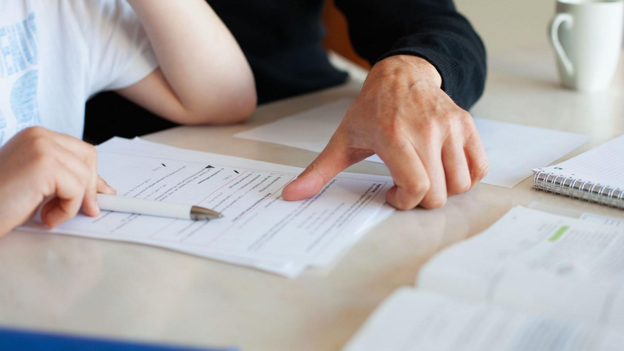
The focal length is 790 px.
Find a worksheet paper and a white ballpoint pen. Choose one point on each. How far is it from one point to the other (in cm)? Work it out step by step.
Worksheet paper: at (238, 203), depth ≈ 61.2 cm
White ballpoint pen: at (154, 207), depth ≈ 59.1 cm
Gap in the image plane ≈ 6.0 cm
Depth gap = 61.2 - 59.1 = 2.1 cm
Distance = sqrt(gap in the image plane^2 + depth gap^2) = sqrt(6.0^2 + 2.1^2) = 6.4 cm
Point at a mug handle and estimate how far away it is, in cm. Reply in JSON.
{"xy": [558, 43], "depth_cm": 96.6}
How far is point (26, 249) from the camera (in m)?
0.562
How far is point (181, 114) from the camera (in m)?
0.850
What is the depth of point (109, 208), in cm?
60.3
